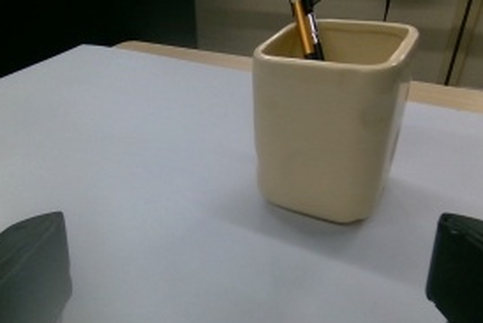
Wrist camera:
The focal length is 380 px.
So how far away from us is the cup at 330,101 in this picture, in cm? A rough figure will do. 20cm
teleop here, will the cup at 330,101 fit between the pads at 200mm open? Yes
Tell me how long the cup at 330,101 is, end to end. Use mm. 131mm
